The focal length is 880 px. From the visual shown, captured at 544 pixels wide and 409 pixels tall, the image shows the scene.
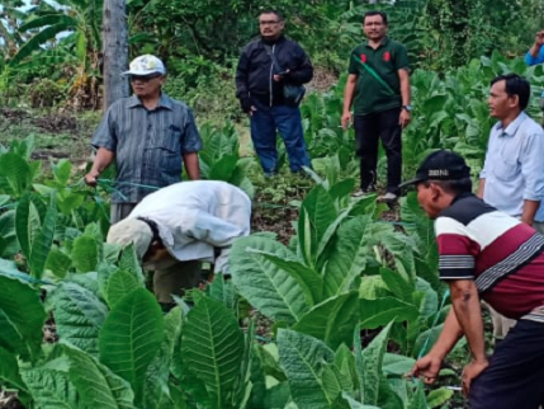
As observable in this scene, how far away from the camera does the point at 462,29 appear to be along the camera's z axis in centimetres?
1903

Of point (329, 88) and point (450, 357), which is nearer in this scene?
point (450, 357)

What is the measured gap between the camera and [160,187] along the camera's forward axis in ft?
17.2

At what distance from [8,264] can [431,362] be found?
1705 mm

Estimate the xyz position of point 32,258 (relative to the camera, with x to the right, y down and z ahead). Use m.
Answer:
(-1.04, 0.23, 3.80)

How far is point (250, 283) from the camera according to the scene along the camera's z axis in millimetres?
3540

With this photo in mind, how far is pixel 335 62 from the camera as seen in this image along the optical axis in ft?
59.3

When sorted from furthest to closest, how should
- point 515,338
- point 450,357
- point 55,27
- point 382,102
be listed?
point 55,27 > point 382,102 > point 450,357 > point 515,338

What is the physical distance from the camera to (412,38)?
20.3 meters

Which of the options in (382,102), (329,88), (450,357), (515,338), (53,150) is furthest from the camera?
(329,88)

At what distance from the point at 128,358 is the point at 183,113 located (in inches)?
116

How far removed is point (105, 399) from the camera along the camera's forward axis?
8.04 ft

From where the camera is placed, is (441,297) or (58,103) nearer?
(441,297)

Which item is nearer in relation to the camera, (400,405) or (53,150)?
(400,405)

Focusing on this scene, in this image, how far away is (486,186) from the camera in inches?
199

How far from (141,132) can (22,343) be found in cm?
219

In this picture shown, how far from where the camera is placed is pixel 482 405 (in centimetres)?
325

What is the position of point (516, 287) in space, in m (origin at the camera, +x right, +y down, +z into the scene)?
(0.88, 0.30, 3.23)

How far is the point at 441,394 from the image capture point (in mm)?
3593

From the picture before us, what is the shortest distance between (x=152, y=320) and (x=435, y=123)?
692 cm

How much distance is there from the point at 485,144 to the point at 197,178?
4044mm

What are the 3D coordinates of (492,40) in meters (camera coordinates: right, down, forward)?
(4.77, -3.56, 19.25)

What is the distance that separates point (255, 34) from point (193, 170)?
1106 centimetres
